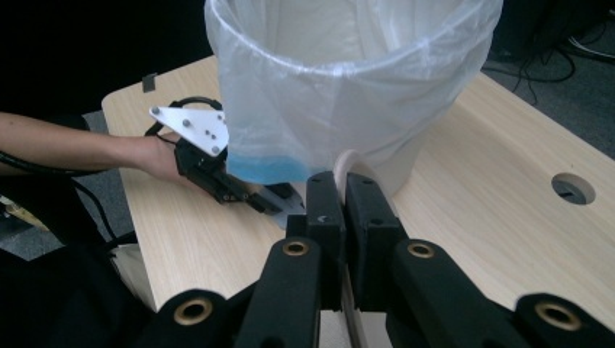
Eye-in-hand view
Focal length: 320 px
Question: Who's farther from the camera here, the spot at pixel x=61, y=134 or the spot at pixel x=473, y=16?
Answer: The spot at pixel x=61, y=134

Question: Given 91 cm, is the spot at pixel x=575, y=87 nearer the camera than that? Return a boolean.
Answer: False

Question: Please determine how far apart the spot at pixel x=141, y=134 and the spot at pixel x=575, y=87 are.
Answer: Roughly 187.8 cm

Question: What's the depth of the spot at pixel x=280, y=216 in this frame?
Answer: Roughly 39.2 cm

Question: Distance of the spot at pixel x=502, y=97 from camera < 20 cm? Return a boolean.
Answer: False

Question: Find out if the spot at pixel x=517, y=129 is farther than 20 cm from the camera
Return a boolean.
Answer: True

